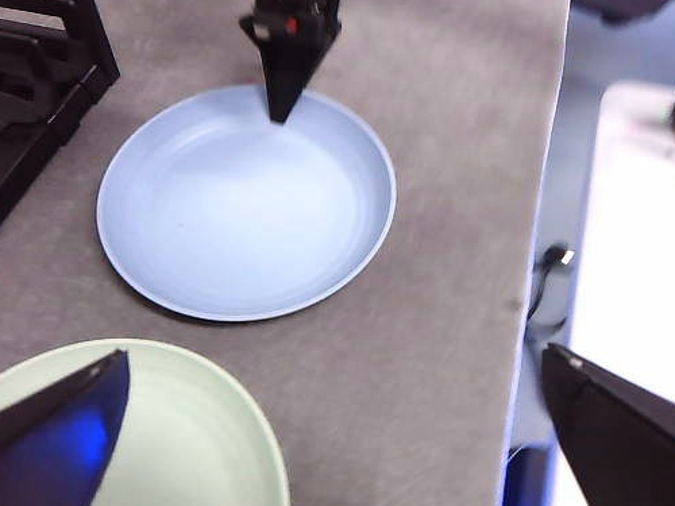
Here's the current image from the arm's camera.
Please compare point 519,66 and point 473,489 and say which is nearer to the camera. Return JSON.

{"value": "point 473,489"}

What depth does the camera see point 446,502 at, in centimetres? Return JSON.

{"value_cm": 32.3}

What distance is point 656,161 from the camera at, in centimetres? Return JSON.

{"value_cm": 46.5}

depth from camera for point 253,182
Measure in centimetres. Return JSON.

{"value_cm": 45.2}

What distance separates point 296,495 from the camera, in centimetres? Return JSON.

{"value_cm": 32.6}

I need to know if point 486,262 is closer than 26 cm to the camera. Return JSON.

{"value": false}

